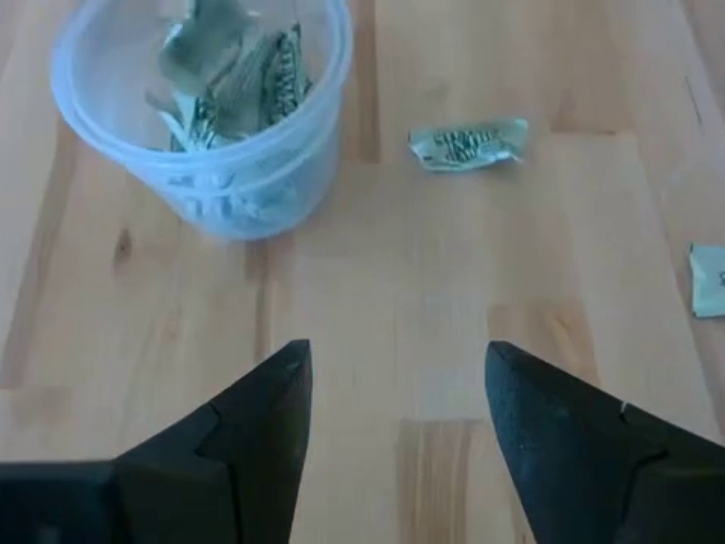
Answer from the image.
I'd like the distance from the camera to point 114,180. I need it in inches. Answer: 9.9 inches
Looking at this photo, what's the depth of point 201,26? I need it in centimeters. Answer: 17.7 centimeters
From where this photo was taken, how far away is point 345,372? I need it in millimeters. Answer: 209 millimeters
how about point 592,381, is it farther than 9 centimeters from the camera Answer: yep
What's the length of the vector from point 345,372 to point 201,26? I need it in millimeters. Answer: 145 millimeters
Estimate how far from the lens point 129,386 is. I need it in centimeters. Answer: 20.9 centimeters
